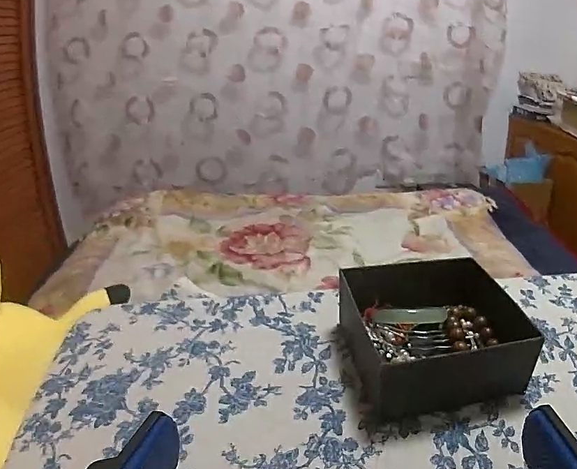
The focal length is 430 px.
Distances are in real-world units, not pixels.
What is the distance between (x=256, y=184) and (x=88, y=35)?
1.187 meters

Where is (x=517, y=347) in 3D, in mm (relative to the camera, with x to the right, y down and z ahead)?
(157, 76, 258)

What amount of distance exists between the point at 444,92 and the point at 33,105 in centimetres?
183.0

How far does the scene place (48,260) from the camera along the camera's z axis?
1.156 m

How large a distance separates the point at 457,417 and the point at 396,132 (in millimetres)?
2005

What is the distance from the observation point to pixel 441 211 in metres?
1.353

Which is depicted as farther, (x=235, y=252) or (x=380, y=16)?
(x=380, y=16)

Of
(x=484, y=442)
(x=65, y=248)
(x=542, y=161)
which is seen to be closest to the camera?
(x=484, y=442)

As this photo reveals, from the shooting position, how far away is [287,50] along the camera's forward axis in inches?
76.22

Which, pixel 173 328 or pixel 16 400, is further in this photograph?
pixel 16 400

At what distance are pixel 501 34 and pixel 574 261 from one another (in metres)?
1.483

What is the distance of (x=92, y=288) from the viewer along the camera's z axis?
91.9 cm

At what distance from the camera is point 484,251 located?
109.2cm

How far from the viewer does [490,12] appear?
6.058 ft

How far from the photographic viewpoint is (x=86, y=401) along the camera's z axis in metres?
0.306

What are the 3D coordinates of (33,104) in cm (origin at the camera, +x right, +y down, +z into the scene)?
(-74.6, -39.5, 105.0)

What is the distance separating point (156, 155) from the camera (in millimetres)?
2085

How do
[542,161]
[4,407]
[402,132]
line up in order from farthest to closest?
[402,132] > [542,161] > [4,407]

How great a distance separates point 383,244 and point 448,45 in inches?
53.20

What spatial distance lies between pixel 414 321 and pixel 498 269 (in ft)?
2.668

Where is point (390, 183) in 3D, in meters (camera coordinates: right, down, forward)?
(0.534, -0.279, 2.232)

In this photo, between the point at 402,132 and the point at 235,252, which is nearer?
the point at 235,252

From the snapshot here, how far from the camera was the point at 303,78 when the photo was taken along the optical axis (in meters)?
1.997
